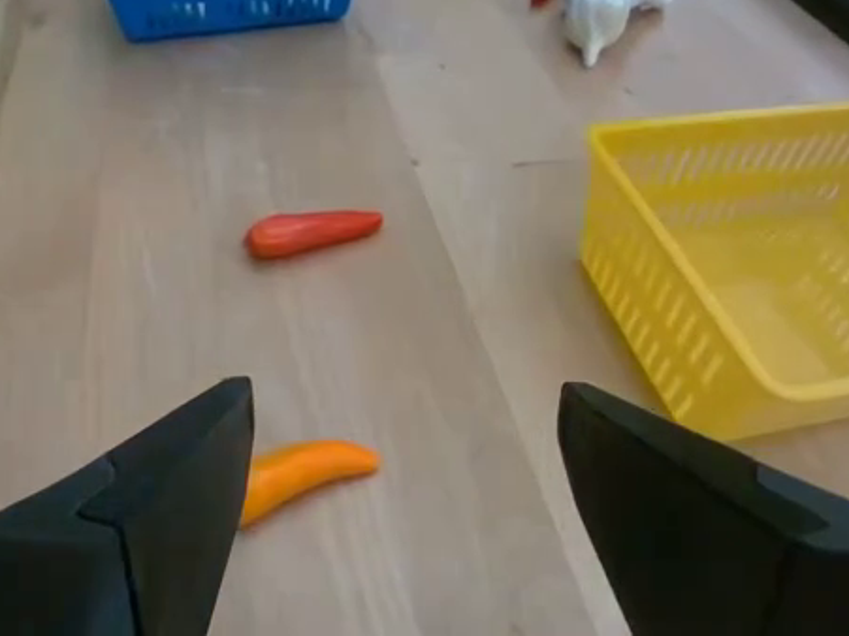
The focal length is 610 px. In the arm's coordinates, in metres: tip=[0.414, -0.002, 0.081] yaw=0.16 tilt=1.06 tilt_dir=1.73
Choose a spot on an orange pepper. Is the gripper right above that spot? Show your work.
Orange pepper: pixel (315, 463)
Spot straight below the gripper: (386, 558)
Gap right in the picture ≈ -0.021 m
Gap up in the picture ≈ 0.024 m
Picture right, in the arm's axes = (cos(yaw), sin(yaw)) = (cos(0.16), sin(0.16)) = (0.987, 0.159)
Picture up, in the arm's axes = (-sin(yaw), cos(yaw)) = (-0.159, 0.987)
Move = gap right * picture right + gap up * picture up = -0.021 * (0.987, 0.159) + 0.024 * (-0.159, 0.987) = (-0.025, 0.020) m
Goal = tip + move = (0.414, -0.002) + (-0.025, 0.020) = (0.389, 0.018) m
Length of the move = sqrt((-0.025)^2 + 0.020^2) = 0.032 m
Lined up (within 0.02 m)? 0.032 >= 0.02, so no
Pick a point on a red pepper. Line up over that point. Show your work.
Red pepper: pixel (288, 234)
Spot straight below the gripper: (386, 558)
Gap right in the picture ≈ -0.035 m
Gap up in the picture ≈ 0.117 m
Picture right, in the arm's axes = (cos(yaw), sin(yaw)) = (cos(0.16), sin(0.16)) = (0.987, 0.159)
Picture up, in the arm's axes = (-sin(yaw), cos(yaw)) = (-0.159, 0.987)
Move = gap right * picture right + gap up * picture up = -0.035 * (0.987, 0.159) + 0.117 * (-0.159, 0.987) = (-0.053, 0.110) m
Goal = tip + move = (0.414, -0.002) + (-0.053, 0.110) = (0.361, 0.108) m
Length of the move = sqrt((-0.053)^2 + 0.110^2) = 0.122 m
Lined up before moving (within 0.02 m)? 0.122 >= 0.02, so no
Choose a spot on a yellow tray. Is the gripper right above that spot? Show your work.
Yellow tray: pixel (767, 241)
Spot straight below the gripper: (386, 558)
Gap right in the picture ≈ 0.166 m
Gap up in the picture ≈ 0.131 m
Picture right, in the arm's axes = (cos(yaw), sin(yaw)) = (cos(0.16), sin(0.16)) = (0.987, 0.159)
Picture up, in the arm's axes = (-sin(yaw), cos(yaw)) = (-0.159, 0.987)
Move = gap right * picture right + gap up * picture up = 0.166 * (0.987, 0.159) + 0.131 * (-0.159, 0.987) = (0.143, 0.156) m
Goal = tip + move = (0.414, -0.002) + (0.143, 0.156) = (0.557, 0.154) m
Length of the move = sqrt(0.143^2 + 0.156^2) = 0.212 m
Lined up (within 0.02 m)? 0.212 >= 0.02, so no
